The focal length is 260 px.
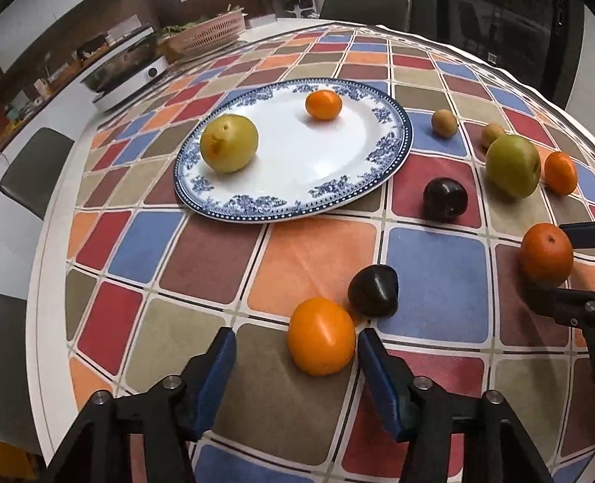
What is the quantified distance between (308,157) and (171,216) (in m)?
0.125

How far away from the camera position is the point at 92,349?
0.489 ft

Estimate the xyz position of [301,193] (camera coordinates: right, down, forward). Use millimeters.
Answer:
(3, -33, 175)

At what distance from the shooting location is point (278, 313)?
0.464ft

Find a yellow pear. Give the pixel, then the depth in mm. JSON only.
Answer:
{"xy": [229, 143], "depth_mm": 177}

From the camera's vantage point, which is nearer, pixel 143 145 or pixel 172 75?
pixel 143 145

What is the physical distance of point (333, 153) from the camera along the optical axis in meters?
0.201

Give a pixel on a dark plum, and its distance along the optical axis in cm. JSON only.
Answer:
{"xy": [374, 291], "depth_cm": 11.6}

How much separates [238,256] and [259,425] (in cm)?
10.5

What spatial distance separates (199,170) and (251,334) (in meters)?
0.153

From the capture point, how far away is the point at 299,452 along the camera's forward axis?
9.8 cm

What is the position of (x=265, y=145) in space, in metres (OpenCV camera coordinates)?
(-0.029, -0.088, 0.224)

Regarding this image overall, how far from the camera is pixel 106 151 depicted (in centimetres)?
34.8

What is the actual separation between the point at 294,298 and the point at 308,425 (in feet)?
0.233

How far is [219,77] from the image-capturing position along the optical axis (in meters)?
0.393

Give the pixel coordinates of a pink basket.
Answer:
(205, 33)

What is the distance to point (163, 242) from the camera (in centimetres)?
19.0

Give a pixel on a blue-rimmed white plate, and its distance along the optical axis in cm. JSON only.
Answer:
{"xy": [342, 183], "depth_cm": 17.0}

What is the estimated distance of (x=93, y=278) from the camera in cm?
18.9

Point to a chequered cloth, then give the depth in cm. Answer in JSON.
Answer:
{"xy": [215, 259], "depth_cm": 17.0}

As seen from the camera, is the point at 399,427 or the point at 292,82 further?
the point at 292,82

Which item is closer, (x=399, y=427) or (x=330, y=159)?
(x=399, y=427)

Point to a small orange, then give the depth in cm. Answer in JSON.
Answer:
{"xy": [324, 104], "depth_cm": 21.4}
